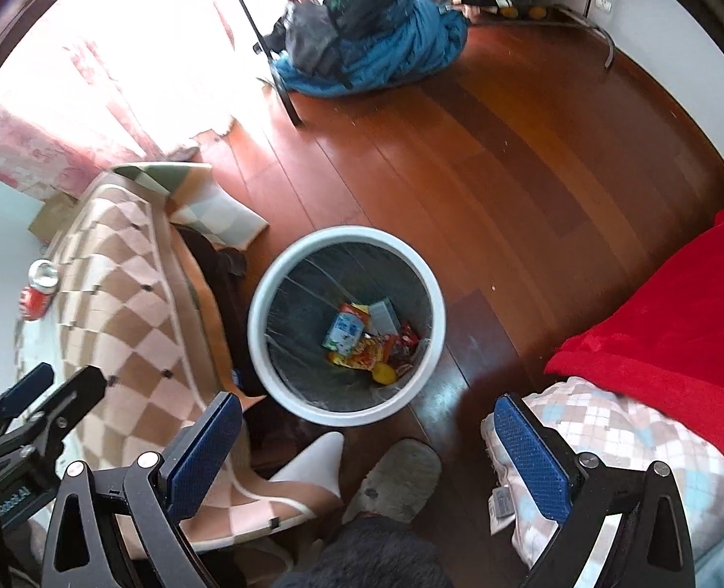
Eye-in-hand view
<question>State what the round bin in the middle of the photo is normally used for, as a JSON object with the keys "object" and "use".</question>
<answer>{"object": "round bin", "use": "holding rubbish until it is thrown out"}</answer>
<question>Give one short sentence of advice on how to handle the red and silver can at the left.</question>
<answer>Grip it gently around its sides and keep it upright, so it isn't crushed or spilled.</answer>
<question>Say how far the grey slipper at (395, 475) is from the point at (142, 151). In centimeters, please. A rough figure will do. Spell it out.</question>
<answer>One hundred twenty-two centimetres</answer>
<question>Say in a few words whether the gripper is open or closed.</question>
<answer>Open, jaws wide apart</answer>
